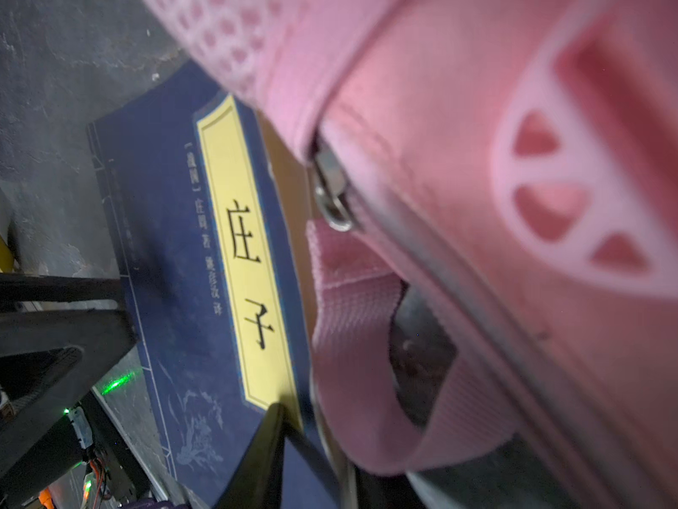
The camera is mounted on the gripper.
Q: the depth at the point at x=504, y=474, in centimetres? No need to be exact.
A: 7 cm
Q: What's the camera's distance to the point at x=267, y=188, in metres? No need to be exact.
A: 0.08 m
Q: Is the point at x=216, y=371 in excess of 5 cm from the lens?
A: yes
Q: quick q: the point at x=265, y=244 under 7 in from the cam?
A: yes
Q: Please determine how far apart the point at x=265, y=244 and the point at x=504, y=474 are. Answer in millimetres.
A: 85 mm
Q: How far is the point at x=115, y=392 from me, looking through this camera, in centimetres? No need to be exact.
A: 22 cm
